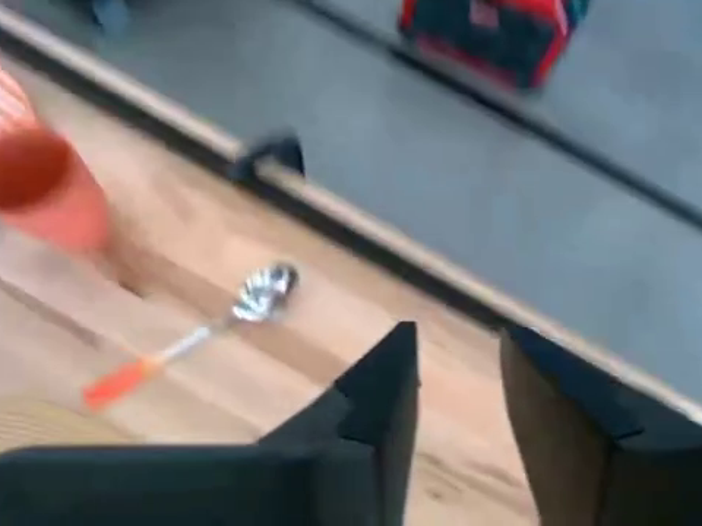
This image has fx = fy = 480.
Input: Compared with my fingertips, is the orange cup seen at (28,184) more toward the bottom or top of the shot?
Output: top
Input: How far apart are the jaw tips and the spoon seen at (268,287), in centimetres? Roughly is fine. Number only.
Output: 38
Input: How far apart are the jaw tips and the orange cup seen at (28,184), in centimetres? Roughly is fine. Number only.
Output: 44
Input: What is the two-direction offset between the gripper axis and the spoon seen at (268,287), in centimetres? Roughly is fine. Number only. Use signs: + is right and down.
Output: (-16, 12)
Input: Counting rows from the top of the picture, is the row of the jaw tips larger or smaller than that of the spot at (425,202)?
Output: larger
